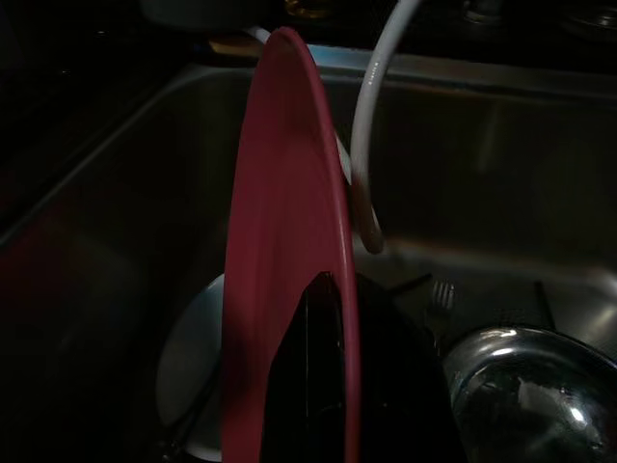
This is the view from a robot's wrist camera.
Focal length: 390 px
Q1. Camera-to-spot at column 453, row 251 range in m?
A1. approx. 0.438 m

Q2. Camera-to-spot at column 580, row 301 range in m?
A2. approx. 0.396 m

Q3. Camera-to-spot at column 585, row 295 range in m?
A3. approx. 0.396 m

